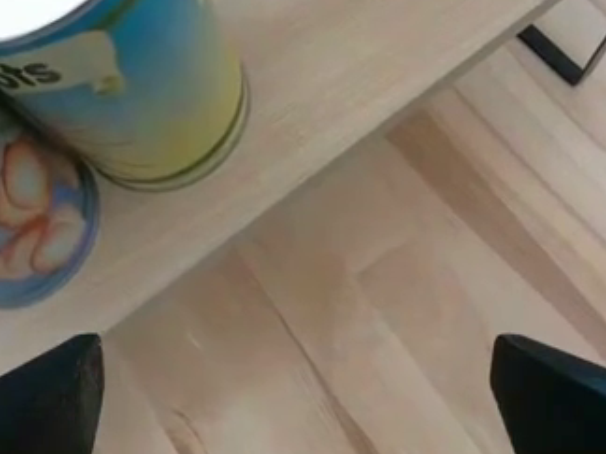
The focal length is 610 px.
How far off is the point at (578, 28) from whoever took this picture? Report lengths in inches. 14.8 inches
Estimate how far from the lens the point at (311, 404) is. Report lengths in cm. 33.3 centimetres
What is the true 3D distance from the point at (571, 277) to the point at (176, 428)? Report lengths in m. 0.233 metres
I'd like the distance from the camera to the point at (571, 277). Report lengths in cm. 33.9 centimetres
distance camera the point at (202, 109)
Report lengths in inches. 7.0 inches
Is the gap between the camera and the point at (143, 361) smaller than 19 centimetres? no
